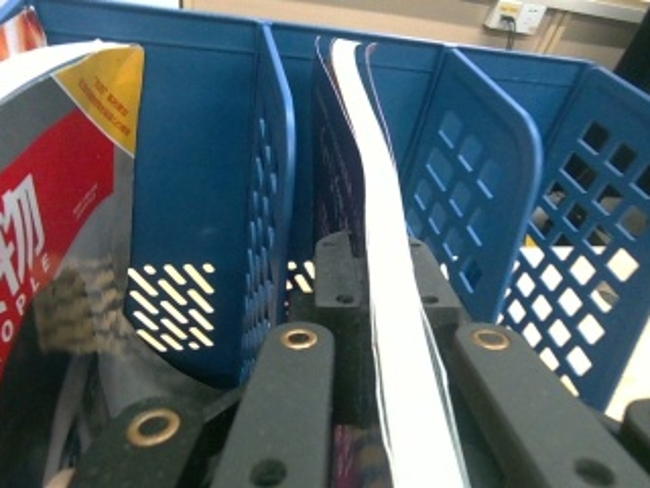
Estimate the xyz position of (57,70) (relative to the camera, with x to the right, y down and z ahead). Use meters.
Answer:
(-0.081, -0.053, 0.132)

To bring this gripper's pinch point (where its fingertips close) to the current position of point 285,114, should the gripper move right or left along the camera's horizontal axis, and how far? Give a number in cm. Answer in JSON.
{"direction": "left", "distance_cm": 2.1}

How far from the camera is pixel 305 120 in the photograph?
205mm

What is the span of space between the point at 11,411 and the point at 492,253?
6.47 inches

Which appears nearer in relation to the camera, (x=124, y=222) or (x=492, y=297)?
(x=492, y=297)

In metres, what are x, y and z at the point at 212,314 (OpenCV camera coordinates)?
(-0.073, 0.046, 0.286)

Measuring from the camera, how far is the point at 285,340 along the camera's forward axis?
0.070 meters

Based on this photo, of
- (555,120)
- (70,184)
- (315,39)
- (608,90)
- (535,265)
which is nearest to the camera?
(70,184)

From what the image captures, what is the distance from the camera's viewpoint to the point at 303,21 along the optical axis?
1319mm

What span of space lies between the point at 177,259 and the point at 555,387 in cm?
21.9

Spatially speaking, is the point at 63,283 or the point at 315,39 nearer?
the point at 63,283

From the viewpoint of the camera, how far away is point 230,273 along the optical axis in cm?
26.4

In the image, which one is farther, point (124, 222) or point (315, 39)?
point (124, 222)

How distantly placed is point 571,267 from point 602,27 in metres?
1.664

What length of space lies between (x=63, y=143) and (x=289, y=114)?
0.261 feet

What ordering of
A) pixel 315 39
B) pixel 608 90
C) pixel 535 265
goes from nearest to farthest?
1. pixel 315 39
2. pixel 608 90
3. pixel 535 265

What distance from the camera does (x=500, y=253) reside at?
0.162m

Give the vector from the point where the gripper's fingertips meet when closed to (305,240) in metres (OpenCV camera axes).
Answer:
(-0.021, -0.009, 0.144)

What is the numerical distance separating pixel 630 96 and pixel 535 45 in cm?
154.2

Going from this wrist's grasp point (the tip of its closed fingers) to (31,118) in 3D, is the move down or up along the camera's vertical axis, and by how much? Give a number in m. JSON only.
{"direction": "up", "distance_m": 0.043}

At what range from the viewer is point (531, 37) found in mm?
1470

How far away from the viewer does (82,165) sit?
6.40 inches

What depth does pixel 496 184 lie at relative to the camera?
169mm

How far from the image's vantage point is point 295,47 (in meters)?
0.182

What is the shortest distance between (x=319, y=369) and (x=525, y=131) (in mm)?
122

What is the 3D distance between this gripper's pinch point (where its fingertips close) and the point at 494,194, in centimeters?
8.0

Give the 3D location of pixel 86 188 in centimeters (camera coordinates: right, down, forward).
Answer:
(-9.3, -2.2, 17.1)
